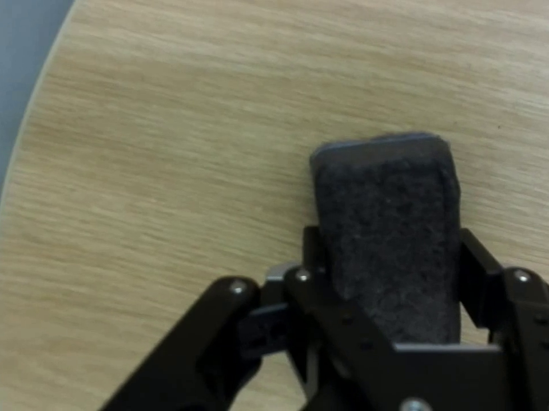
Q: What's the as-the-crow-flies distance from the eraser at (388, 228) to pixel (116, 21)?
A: 5 inches
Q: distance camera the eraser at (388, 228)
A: 6 inches
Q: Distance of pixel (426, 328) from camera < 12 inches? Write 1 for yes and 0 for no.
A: 1
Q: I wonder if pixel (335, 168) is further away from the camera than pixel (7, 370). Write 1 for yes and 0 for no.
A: 0
